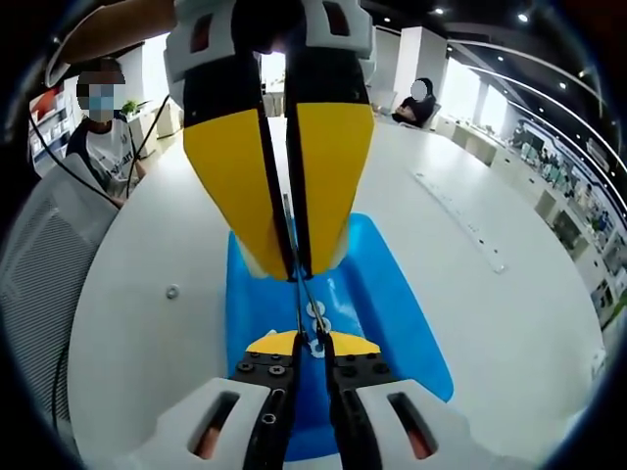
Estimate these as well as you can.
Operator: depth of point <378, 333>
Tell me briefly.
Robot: It's roughly 15.3cm from the lens.
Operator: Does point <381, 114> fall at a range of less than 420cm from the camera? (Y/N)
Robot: Y.
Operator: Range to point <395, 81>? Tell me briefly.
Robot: The camera is 288.5cm from point <395, 81>.
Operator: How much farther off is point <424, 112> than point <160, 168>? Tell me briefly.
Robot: About 126.0cm further away.
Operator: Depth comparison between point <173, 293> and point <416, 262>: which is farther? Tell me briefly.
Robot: Point <416, 262> is more distant.
